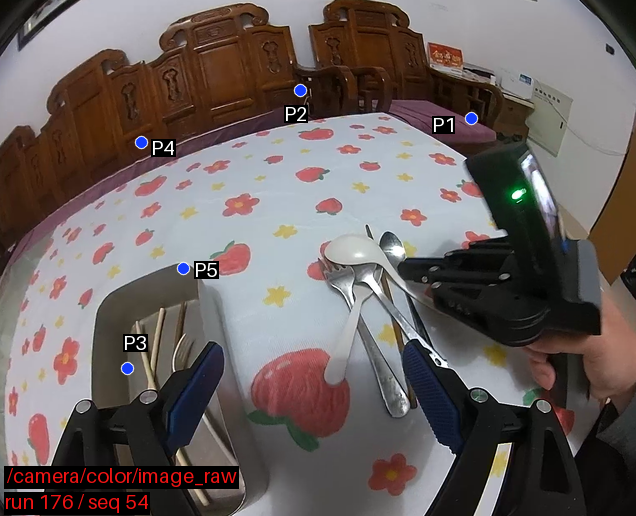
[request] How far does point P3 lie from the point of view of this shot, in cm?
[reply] 18.9
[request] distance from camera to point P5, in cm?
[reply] 21.0
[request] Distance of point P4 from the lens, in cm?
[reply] 91.5
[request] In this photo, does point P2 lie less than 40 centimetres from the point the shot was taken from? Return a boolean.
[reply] False
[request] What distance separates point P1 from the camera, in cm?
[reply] 101.4
